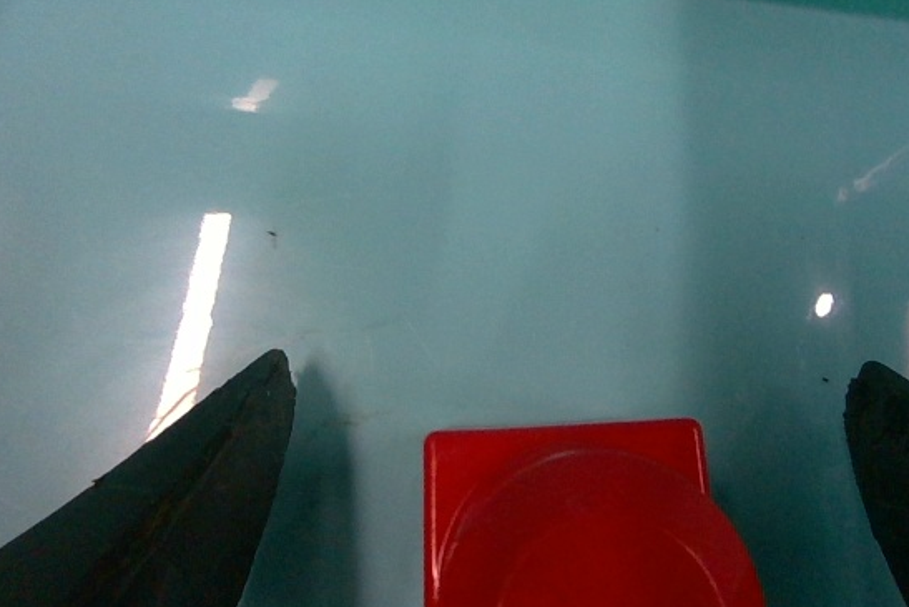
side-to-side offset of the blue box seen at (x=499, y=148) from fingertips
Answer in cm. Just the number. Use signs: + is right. -1.1
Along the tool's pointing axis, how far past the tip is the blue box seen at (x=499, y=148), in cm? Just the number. 3.2
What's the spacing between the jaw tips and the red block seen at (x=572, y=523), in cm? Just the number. 3.5
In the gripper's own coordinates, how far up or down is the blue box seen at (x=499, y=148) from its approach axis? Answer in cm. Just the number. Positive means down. -2.5
